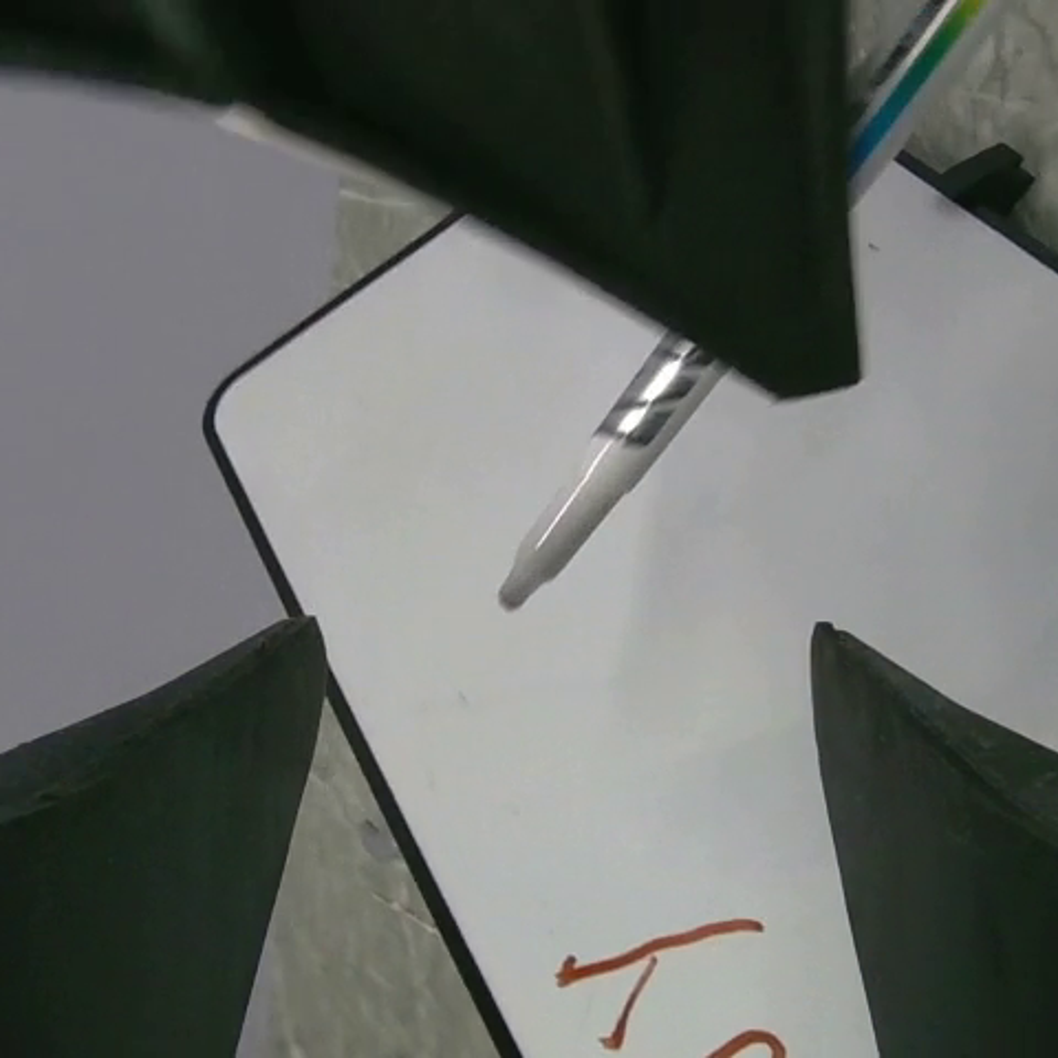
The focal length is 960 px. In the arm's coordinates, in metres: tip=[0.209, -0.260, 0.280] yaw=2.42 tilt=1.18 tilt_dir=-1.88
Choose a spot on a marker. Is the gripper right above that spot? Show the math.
Marker: at (675, 380)
Spot straight below the gripper: (1009, 653)
Gap right in the picture ≈ 0.024 m (measured in the arm's xy plane; from this camera angle, the point appears left of the landing spot)
Gap up in the picture ≈ 0.037 m
Picture right, in the arm's axes = (cos(yaw), sin(yaw)) = (cos(2.42), sin(2.42)) = (-0.751, 0.661)
Picture up, in the arm's axes = (-sin(yaw), cos(yaw)) = (-0.661, -0.751)
Move = gap right × picture right + gap up × picture up = 0.024 × (-0.751, 0.661) + 0.037 × (-0.661, -0.751) = (-0.042, -0.012) m
New position = tip + move = (0.209, -0.260) + (-0.042, -0.012) = (0.167, -0.272) m
Length of the move = √((-0.042)² + (-0.012)²) = 0.044 m
Lined up (within 0.02 m)? 0.044 ≥ 0.02, so no
